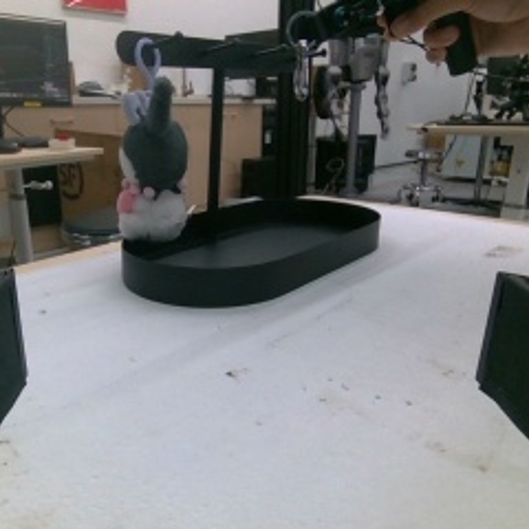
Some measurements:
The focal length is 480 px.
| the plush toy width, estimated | 5cm |
